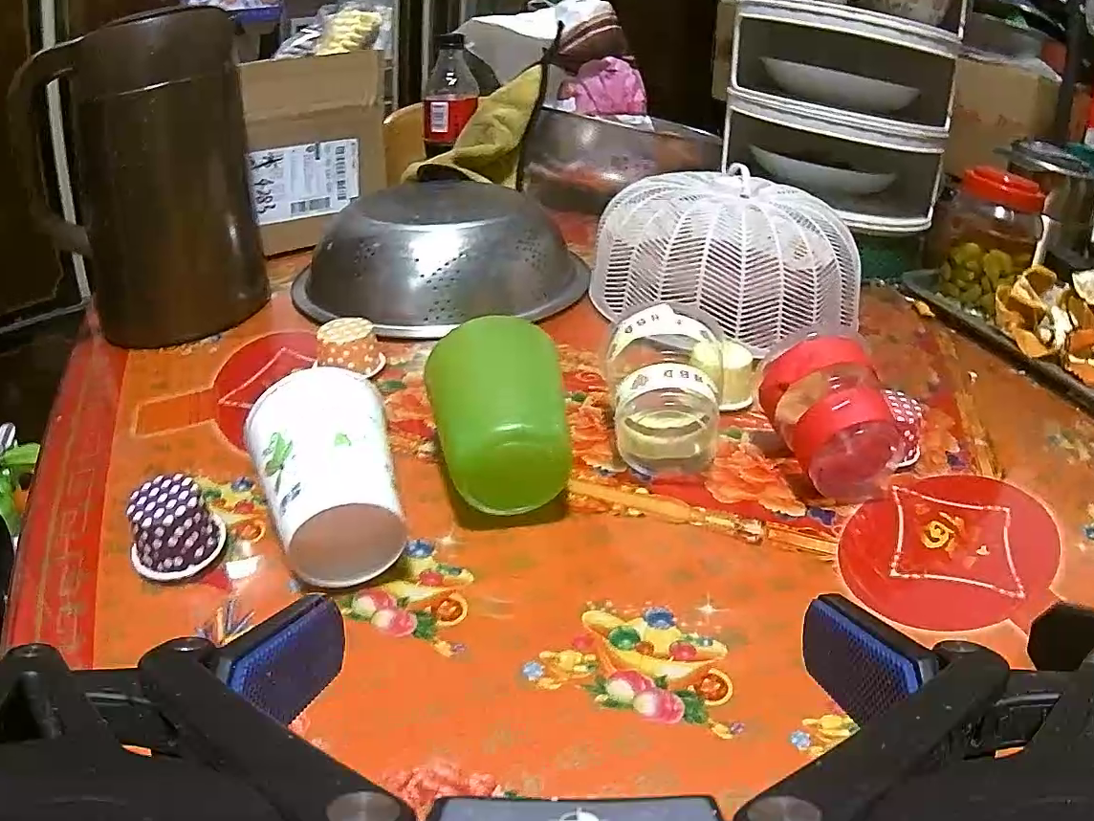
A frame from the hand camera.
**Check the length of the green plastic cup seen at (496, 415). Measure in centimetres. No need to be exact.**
10

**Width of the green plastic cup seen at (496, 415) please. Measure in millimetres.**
65

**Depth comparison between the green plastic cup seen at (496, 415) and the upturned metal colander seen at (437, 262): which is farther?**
upturned metal colander

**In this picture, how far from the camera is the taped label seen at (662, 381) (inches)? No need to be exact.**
14

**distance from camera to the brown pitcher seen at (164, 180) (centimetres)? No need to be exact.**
45

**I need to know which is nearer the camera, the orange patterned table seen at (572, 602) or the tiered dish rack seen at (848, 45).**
orange patterned table

